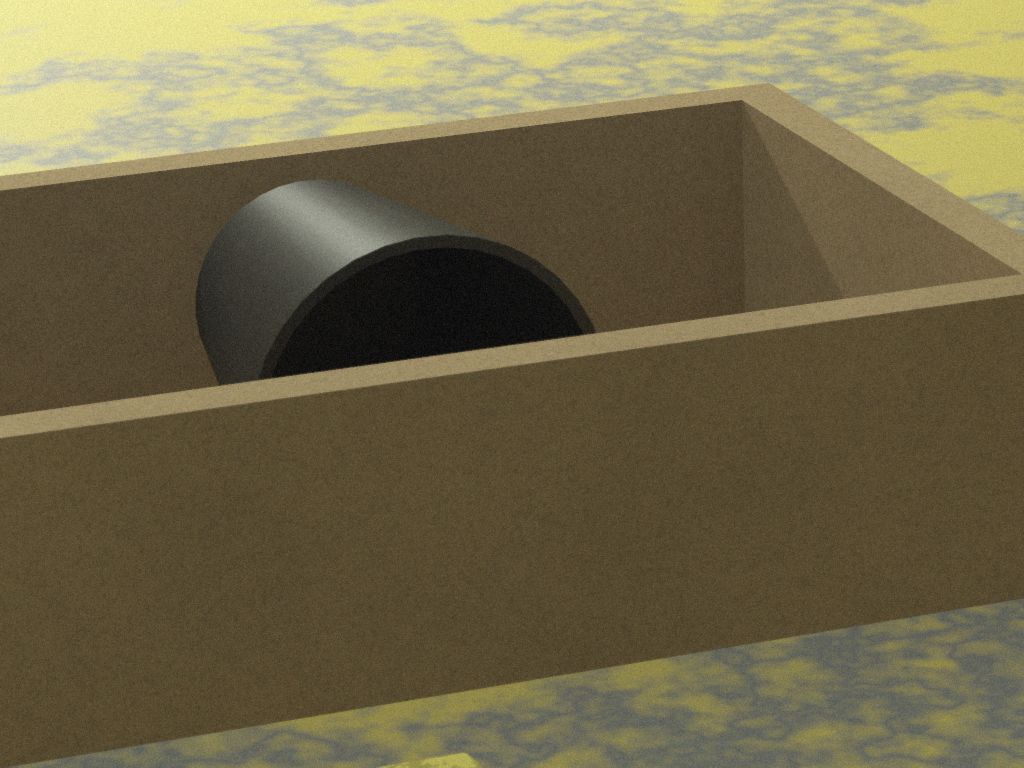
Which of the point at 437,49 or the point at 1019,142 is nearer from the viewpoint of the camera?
the point at 1019,142

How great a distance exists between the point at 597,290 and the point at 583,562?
0.655 feet

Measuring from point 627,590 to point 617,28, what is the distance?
0.599 metres

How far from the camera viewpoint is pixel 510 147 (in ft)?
3.433

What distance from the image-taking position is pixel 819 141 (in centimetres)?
102.2

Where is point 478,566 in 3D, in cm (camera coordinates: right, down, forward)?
(-0.7, 4.0, 87.1)

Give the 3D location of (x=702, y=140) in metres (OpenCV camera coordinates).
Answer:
(0.052, -0.066, 1.064)

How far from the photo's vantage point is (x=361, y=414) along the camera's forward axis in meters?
0.850

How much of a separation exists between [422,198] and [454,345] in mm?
65

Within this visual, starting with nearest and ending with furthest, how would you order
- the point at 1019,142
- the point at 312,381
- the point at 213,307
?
1. the point at 312,381
2. the point at 213,307
3. the point at 1019,142

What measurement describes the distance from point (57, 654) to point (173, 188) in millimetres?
206

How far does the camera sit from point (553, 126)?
3.440 ft

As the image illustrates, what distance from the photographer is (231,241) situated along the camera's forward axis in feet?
3.203

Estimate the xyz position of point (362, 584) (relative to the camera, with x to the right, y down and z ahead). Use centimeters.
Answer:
(-3.3, 4.4, 86.3)

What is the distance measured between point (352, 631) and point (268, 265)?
0.111 m

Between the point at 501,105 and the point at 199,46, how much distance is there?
0.488 ft

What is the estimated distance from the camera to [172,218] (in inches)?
40.21

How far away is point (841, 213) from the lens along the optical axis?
1.008 meters

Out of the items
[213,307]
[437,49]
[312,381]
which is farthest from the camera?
[437,49]

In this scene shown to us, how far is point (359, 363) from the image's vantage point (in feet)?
3.315

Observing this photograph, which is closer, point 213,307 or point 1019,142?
point 213,307

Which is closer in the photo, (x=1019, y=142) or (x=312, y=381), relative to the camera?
(x=312, y=381)

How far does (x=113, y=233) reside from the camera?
1.017 metres
